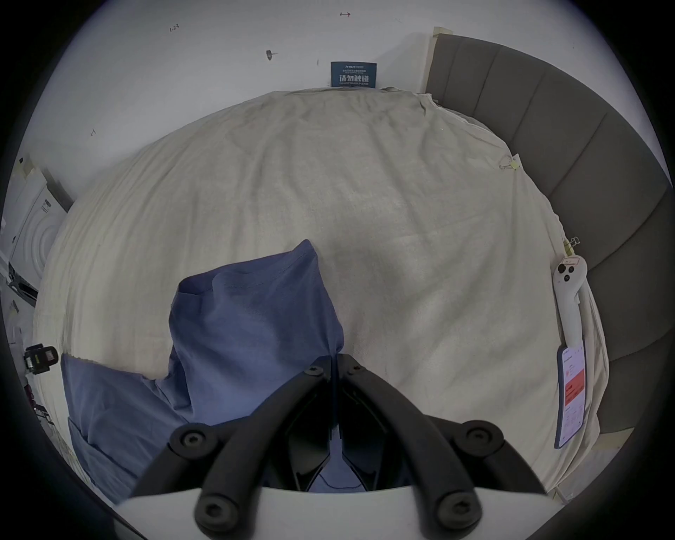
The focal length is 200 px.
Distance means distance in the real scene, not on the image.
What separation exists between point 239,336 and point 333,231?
139mm

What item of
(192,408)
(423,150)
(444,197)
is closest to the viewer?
(192,408)

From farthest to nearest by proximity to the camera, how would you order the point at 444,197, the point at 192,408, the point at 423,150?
the point at 423,150 → the point at 444,197 → the point at 192,408

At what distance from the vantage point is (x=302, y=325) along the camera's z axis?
15.6 cm

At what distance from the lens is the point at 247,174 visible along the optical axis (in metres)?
0.263

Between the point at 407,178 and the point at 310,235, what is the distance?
0.160 metres

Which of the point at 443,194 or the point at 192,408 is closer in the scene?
the point at 192,408

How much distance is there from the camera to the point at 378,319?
0.169 meters

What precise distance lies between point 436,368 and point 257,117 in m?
0.610

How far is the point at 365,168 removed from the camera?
258 millimetres

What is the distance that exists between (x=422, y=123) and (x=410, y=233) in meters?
0.330

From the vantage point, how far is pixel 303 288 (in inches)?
6.79

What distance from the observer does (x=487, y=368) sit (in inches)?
5.63

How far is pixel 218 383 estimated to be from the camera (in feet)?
0.448

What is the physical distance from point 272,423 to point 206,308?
16.2cm

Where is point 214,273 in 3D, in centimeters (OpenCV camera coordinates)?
(-12.8, 0.3, 18.3)

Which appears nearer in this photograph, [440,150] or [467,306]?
[467,306]

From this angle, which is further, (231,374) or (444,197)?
(444,197)

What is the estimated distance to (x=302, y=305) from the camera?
164 mm

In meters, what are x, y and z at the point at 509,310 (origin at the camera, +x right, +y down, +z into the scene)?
(0.189, 0.045, 0.164)

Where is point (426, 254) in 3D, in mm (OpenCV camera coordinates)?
(93, -17, 196)

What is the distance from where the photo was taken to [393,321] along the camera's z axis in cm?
16.8

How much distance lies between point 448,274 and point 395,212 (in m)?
0.091
